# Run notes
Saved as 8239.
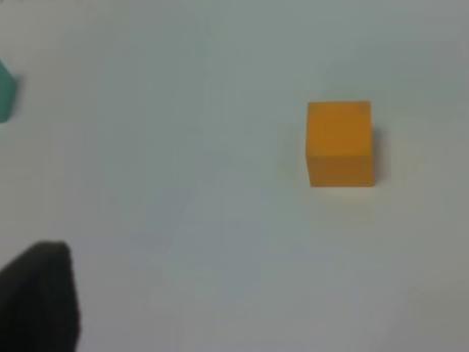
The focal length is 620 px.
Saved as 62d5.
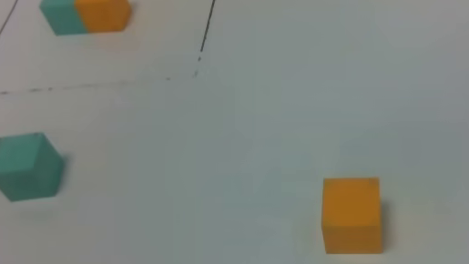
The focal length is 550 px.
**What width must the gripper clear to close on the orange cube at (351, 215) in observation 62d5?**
0.040 m

